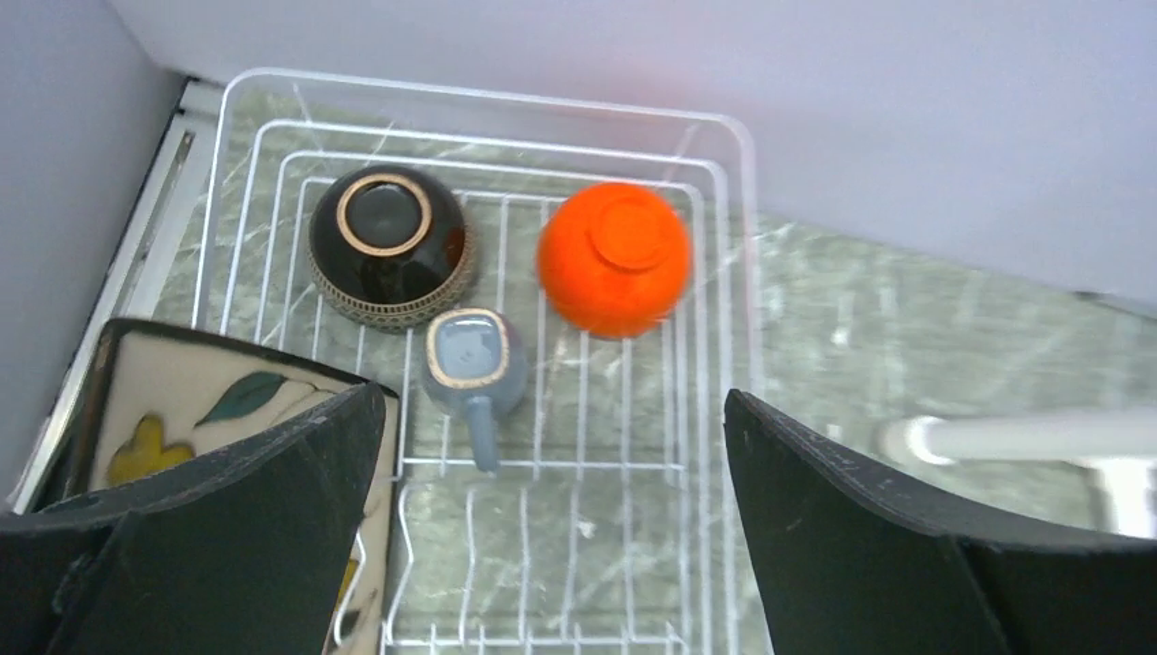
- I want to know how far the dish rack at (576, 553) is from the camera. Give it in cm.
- Approximately 40.6 centimeters
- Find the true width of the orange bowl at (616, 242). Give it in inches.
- Approximately 3.9 inches
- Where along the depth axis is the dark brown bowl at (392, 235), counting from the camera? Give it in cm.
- Approximately 34.8 centimeters
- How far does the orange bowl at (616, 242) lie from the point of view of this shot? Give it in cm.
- Approximately 37.1 centimeters
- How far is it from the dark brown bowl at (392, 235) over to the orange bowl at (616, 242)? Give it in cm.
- Approximately 13.6 centimeters
